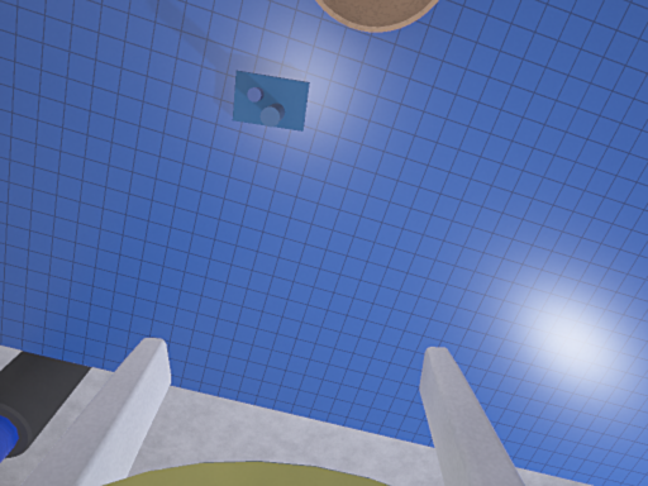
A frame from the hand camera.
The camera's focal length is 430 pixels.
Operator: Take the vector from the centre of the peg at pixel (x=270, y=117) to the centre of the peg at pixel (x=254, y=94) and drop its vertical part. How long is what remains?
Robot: ~22 millimeters
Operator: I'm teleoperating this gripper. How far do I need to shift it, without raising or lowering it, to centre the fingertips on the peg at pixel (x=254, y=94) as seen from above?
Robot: ~77 millimeters
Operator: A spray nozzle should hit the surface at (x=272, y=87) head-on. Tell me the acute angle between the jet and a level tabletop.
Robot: ~90 degrees
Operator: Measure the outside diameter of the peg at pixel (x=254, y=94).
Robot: ~12 millimeters
